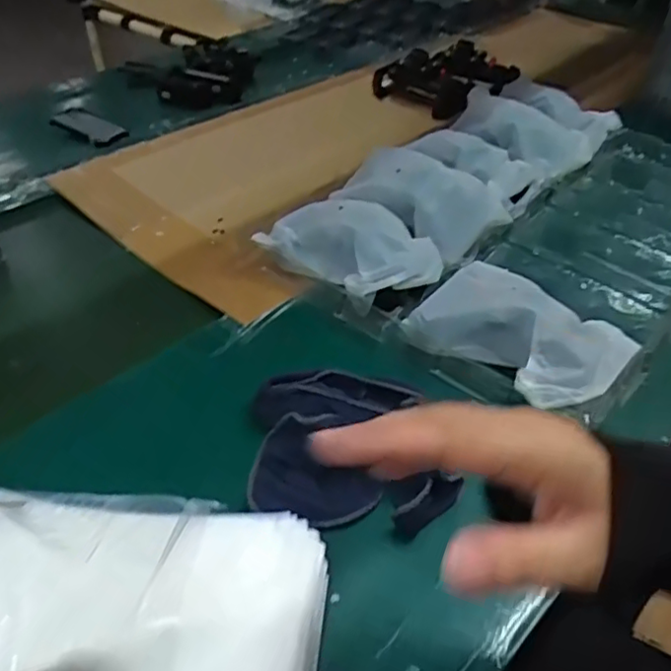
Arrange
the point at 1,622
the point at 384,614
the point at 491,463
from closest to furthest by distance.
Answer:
the point at 491,463, the point at 1,622, the point at 384,614

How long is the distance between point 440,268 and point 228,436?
0.236 meters

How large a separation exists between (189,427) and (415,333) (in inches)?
7.70

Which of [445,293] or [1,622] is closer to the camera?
[1,622]

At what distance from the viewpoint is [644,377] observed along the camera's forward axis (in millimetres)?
524

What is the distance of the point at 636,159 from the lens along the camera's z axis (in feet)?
2.672

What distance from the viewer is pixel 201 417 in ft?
1.617

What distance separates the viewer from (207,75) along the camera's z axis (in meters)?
0.905

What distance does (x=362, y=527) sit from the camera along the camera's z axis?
1.350 feet

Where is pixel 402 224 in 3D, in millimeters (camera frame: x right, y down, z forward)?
(60, -100, 575)

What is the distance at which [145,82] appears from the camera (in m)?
0.938

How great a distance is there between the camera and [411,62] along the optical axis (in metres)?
0.900

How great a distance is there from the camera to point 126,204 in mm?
697

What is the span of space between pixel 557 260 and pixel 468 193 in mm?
112

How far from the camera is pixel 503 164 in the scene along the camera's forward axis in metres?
0.685

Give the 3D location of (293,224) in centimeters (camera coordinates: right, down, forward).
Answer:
(-3.9, -10.4, 60.2)

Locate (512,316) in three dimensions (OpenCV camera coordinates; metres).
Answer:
(0.134, -0.015, 0.485)

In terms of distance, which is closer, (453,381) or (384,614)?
(384,614)

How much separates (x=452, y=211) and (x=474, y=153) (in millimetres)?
109

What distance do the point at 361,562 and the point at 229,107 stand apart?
2.365 feet

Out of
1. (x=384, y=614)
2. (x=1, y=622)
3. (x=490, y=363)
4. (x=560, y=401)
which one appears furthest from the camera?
(x=490, y=363)

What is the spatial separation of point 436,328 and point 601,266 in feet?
0.693

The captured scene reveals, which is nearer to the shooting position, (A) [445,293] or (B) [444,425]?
(B) [444,425]
